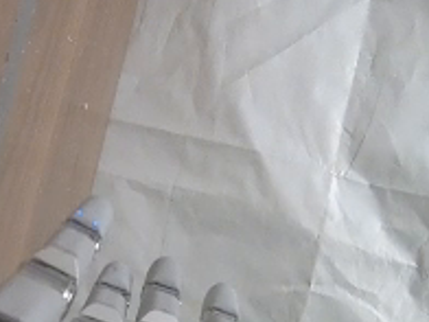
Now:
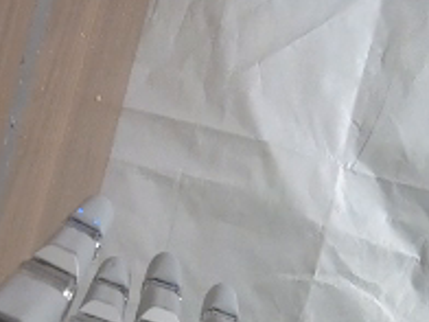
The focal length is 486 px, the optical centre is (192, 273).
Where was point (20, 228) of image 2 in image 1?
[7, 238]
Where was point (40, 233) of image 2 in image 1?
[31, 241]
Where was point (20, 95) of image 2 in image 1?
[5, 95]
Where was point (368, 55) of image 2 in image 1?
[358, 63]
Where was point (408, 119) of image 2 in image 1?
[399, 126]
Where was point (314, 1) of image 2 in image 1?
[301, 10]
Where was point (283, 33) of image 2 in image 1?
[272, 43]
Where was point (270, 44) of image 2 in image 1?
[259, 54]
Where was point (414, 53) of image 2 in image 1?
[403, 60]
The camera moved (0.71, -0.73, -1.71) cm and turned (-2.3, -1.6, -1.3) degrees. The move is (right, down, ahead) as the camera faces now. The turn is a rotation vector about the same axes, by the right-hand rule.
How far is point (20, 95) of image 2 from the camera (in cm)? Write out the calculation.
Same point in image 1: (5, 95)
Lens distortion: small, but non-square pixels can throw off triangulation
Estimated depth ~ 27.8 cm
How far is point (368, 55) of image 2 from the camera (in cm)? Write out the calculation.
Same point in image 1: (358, 63)
Lens distortion: small, but non-square pixels can throw off triangulation
Estimated depth ~ 52.4 cm
